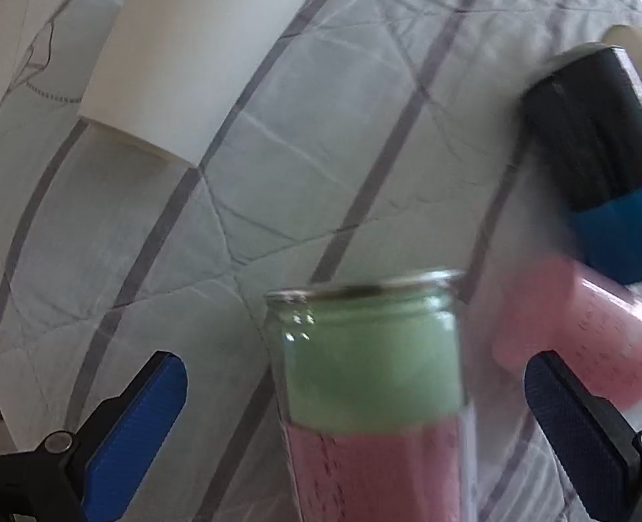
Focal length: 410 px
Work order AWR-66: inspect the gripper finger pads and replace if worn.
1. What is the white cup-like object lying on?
It is lying on a pale quilted cloth with darker stripes.
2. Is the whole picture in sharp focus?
No, parts of it are blurry.
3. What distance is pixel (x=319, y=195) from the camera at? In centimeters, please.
17.1
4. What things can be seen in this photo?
A glass jar with green and pink contents, a white cup-like object, a pink cylinder, a black and blue object, and two gripper fingers on a striped quilted cloth.
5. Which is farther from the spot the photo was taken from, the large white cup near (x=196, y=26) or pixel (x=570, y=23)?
pixel (x=570, y=23)
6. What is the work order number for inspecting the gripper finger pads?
AWR-66
